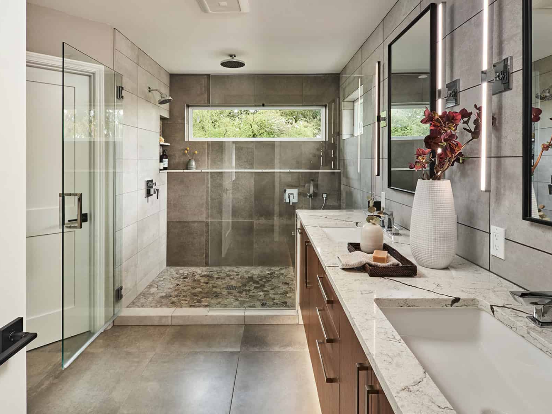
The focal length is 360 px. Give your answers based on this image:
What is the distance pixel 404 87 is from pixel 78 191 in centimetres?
226

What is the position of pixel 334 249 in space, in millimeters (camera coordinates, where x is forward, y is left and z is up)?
(1841, -296, -219)

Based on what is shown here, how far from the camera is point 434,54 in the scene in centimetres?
192

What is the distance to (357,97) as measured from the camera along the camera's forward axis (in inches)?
134

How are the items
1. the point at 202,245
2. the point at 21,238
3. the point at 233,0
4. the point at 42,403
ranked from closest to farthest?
the point at 21,238
the point at 42,403
the point at 233,0
the point at 202,245

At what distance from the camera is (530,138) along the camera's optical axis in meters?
1.19

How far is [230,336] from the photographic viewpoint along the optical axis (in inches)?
117

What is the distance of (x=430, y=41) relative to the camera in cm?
193

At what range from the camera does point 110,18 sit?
291cm

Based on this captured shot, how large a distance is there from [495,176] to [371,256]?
1.87 ft

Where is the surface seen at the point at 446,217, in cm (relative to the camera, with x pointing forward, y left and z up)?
(146, -69, -4)

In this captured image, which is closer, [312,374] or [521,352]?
[521,352]

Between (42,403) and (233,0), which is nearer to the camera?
(42,403)

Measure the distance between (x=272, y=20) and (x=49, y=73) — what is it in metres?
1.75

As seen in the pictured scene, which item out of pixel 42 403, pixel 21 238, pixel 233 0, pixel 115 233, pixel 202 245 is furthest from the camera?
pixel 202 245

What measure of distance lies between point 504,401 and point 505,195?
75 centimetres

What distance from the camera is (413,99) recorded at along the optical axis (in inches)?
86.7

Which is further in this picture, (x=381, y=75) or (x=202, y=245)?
(x=202, y=245)

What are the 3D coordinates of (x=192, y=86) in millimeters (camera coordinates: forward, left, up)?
(4760, 1107, 1596)

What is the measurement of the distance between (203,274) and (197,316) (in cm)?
113

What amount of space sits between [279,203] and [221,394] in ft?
5.40

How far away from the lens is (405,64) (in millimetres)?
2332

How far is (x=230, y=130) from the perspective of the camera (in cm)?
324
